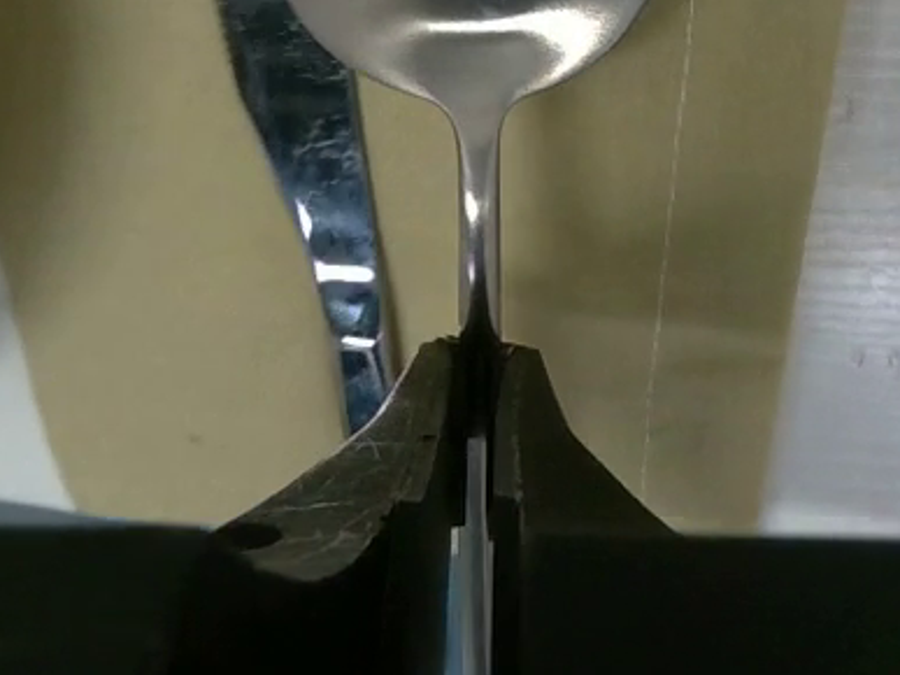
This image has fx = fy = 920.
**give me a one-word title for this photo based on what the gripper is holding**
spoon

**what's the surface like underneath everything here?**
there's a tan, flat sheet-like surface with a paler whitish surface showing at the sides.

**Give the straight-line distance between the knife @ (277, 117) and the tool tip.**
54 millimeters

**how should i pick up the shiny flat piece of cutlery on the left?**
by its handle

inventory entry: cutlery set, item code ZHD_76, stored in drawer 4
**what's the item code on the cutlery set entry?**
ZHD_76

